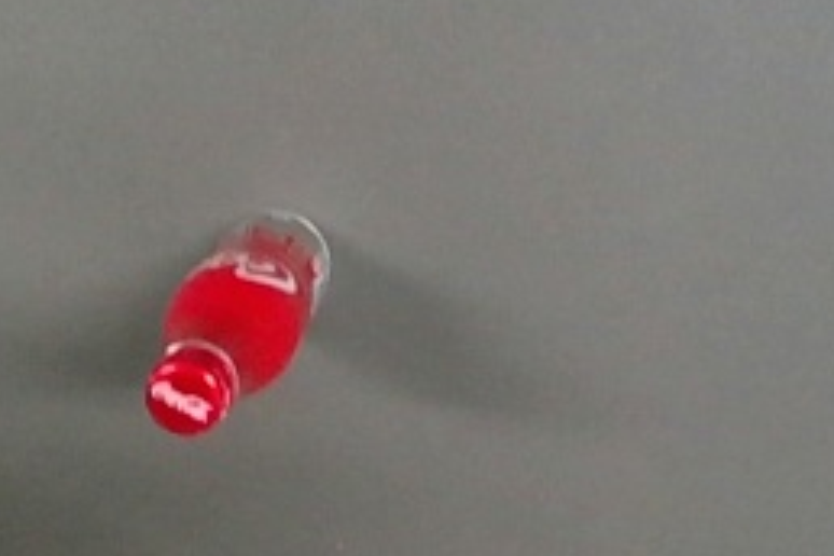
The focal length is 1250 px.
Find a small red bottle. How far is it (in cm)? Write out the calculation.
Position in the image: (240, 315)
Edge pixels: (186, 279), (283, 368)
Span in the image = sqrt((283 - 186)^2 + (368 - 279)^2) = 132 px
Actual span: about 5.1 cm
Distance from the camera = focal length * actual span / span in the image = 1250 * 5.1 / 132 = 48.3 cm
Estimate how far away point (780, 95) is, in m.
0.568
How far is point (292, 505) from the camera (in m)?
0.634
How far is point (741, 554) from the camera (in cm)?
63.4
